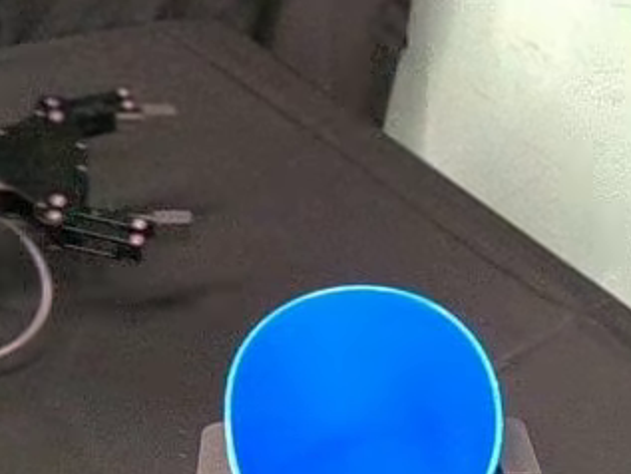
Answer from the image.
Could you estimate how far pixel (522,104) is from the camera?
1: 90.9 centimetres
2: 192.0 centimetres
1: 90.9 centimetres
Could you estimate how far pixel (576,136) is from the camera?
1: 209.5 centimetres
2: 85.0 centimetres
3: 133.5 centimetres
2: 85.0 centimetres
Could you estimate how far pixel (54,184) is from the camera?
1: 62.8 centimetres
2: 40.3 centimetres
2: 40.3 centimetres
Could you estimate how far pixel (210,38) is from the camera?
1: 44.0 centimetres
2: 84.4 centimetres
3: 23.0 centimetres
2: 84.4 centimetres
